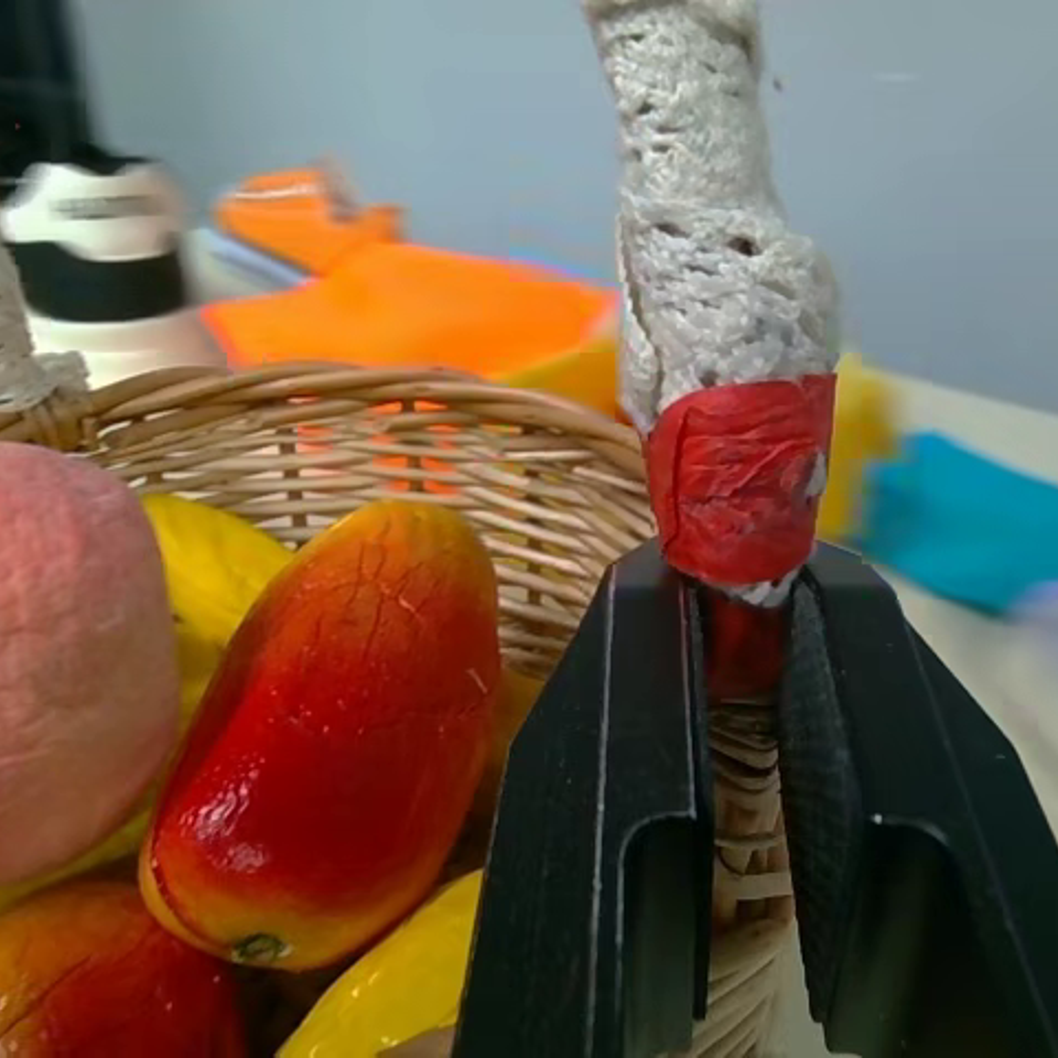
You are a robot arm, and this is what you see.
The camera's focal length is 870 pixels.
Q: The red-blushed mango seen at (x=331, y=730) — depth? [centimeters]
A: 12.0 centimeters
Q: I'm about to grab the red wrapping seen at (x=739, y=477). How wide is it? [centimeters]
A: 1.5 centimeters
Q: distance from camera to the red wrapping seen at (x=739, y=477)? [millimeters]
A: 72 millimeters
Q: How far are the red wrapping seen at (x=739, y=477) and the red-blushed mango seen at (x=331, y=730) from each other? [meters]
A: 0.077 meters
